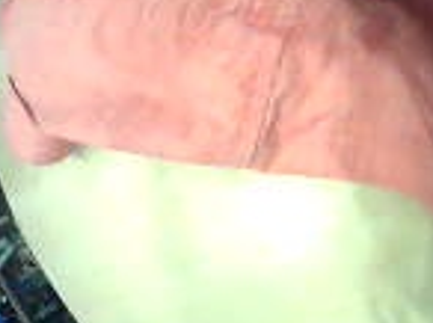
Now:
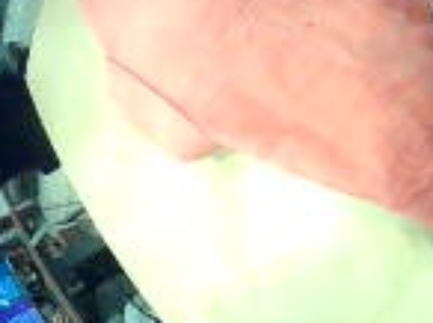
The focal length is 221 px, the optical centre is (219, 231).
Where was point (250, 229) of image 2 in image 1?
[143, 284]
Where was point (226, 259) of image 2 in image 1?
[132, 309]
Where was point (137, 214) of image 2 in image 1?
[59, 255]
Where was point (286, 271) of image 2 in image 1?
out of view
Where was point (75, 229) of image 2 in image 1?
hidden
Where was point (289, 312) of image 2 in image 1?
out of view
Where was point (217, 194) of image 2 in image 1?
[109, 244]
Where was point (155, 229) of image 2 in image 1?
[74, 271]
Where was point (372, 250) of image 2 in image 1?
[267, 321]
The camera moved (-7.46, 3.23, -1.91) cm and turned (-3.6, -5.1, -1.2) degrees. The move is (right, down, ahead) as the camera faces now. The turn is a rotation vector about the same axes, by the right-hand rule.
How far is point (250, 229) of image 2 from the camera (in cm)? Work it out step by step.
Same point in image 1: (143, 284)
Lens distortion: small
Without the rotation = (143, 284) rotated by (3.6, 5.1, 1.2) degrees = (164, 267)
Disparity in x = 164 - 250 = -86 px
Pixels from centre = 164 - 219 = -55 px
Depth = (focal length × move right - pixels from centre × move ahead) / disparity = (221 × (-7.46) - (-55) × (-1.91)) / (-86) = (-1648.66 - 105.05) / (-86) = -1753.71 / (-86) = 20.4 cm
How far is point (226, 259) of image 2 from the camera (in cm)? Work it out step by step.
Same point in image 1: (132, 309)
Lens distortion: too large to triangulate
Depth ≈ 22.8 cm
